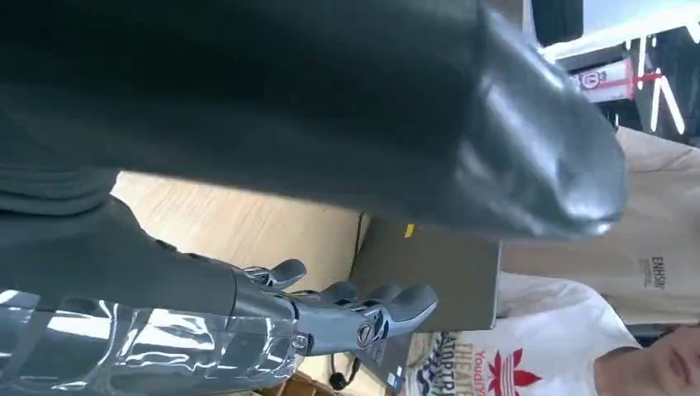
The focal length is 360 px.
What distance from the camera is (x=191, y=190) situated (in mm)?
335

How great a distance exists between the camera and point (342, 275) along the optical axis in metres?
0.557

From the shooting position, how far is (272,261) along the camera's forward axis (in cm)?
42.4

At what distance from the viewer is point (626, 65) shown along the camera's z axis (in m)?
0.756

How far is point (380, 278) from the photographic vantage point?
19.61 inches

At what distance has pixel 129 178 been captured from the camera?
28.5 cm

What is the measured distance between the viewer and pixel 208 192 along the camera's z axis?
35.1 cm
